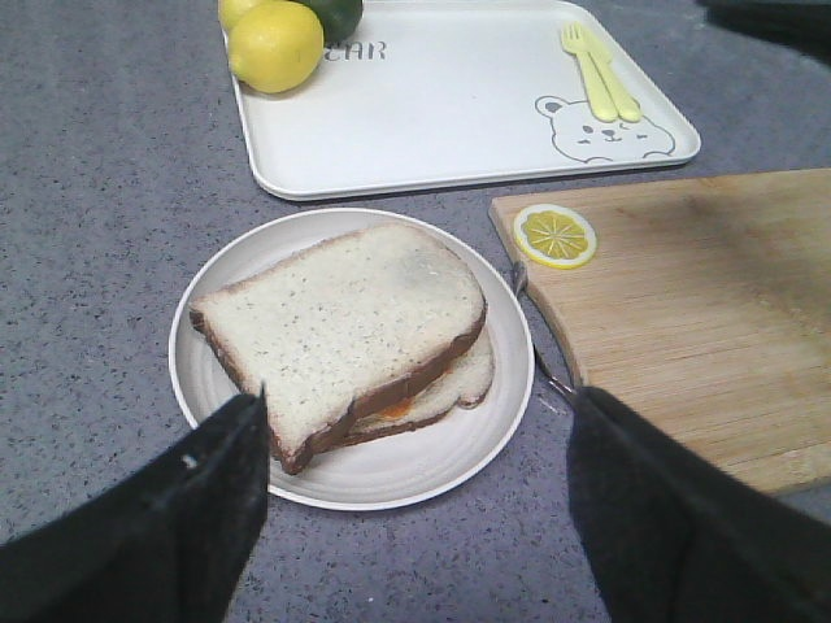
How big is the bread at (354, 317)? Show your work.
True size ≈ 13.8 cm
Edge pixels: (242, 388), (454, 255)
Apparent size = √((454 - 242)² + (388 - 255)²) = 250 px
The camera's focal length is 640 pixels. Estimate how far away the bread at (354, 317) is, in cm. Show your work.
Distance from the camera = focal length · true size / apparent size = 640 · 13.8 / 250 = 35.3 cm
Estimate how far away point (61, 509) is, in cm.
29.8
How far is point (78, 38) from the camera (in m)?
0.543
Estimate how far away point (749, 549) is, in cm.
6.7
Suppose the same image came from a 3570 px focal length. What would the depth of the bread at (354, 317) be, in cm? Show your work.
Distance from the camera = focal length · true size / apparent size = 3570 · 13.8 / 250 = 197.1 cm
